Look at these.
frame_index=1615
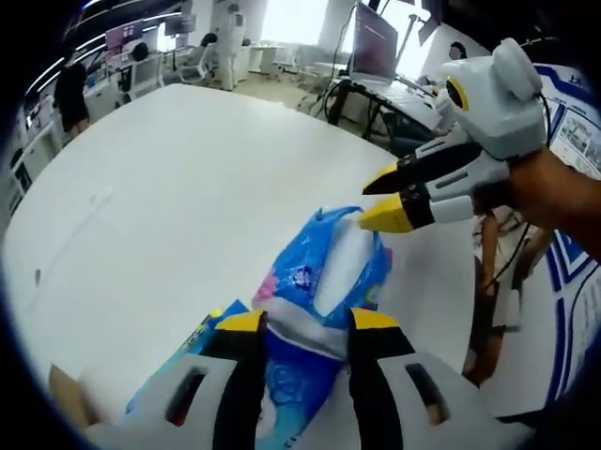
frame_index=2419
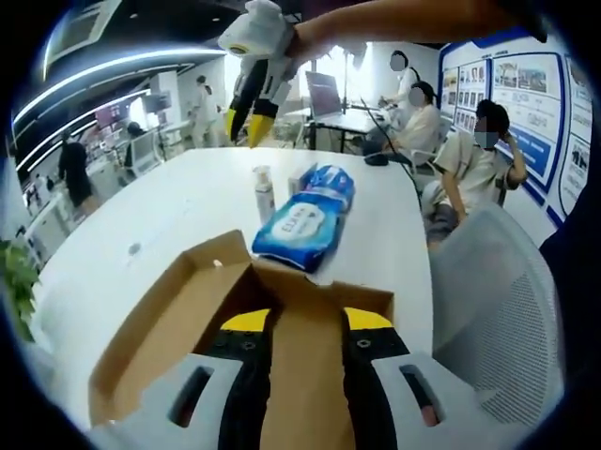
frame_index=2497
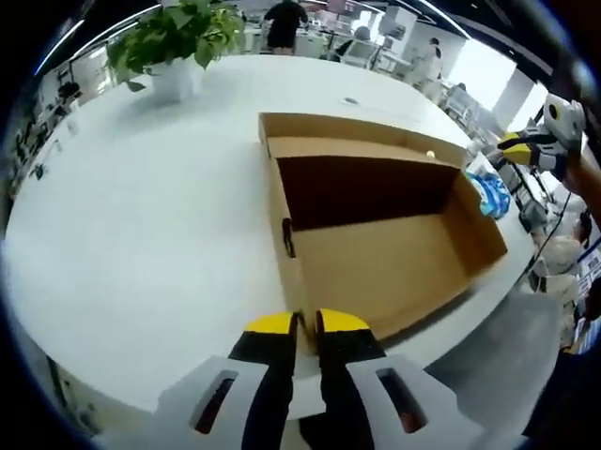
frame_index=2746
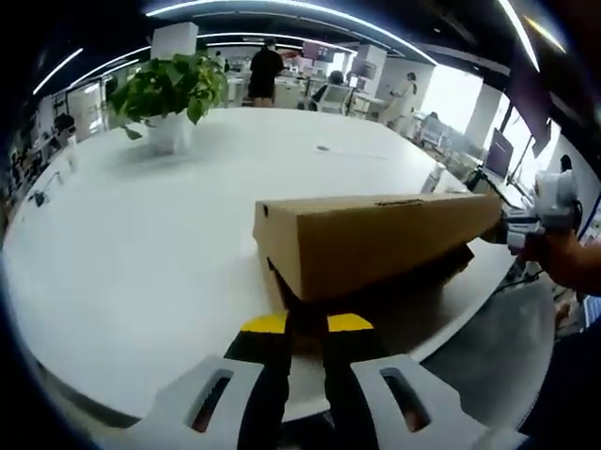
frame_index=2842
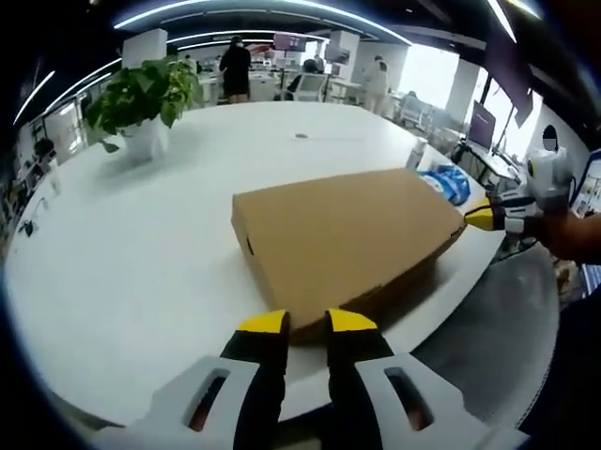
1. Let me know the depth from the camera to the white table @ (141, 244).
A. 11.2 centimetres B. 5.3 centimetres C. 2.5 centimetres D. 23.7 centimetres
D
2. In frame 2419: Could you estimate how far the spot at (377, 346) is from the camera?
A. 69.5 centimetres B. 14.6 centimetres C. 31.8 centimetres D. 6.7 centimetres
D
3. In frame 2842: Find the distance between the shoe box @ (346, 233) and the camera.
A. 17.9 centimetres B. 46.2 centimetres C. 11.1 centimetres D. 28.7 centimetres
A
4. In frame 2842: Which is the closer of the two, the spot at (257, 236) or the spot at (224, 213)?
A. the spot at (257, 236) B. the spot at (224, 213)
A
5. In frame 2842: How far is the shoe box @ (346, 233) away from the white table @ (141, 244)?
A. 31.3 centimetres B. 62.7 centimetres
A
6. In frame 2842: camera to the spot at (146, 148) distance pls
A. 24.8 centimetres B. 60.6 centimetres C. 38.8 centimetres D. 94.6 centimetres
C
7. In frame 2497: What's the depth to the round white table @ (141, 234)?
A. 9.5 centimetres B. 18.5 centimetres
B
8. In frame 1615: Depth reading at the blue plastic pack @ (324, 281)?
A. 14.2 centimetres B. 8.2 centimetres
A
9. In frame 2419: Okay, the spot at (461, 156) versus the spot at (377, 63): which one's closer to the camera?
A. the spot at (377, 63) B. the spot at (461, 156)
B
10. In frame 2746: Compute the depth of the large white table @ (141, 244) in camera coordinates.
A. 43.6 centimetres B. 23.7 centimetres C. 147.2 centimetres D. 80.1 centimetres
B
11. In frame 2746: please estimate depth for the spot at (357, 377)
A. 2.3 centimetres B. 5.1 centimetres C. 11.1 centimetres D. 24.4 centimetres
B
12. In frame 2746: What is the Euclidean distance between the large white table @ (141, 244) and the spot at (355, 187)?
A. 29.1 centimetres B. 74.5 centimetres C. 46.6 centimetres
C
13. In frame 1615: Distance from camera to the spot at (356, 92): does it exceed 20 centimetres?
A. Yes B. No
A
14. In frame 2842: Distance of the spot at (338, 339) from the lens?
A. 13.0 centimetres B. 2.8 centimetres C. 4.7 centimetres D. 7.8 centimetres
D
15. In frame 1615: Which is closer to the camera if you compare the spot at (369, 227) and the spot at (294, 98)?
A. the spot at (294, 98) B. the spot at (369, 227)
B
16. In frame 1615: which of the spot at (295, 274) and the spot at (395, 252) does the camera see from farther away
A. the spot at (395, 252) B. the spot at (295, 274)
A
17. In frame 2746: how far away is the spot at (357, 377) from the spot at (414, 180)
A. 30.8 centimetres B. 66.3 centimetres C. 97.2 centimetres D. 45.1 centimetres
B
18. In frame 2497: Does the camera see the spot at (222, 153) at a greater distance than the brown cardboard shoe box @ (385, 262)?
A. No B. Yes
B
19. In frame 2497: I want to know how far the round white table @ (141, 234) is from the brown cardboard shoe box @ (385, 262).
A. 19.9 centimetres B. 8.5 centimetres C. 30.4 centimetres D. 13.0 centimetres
C
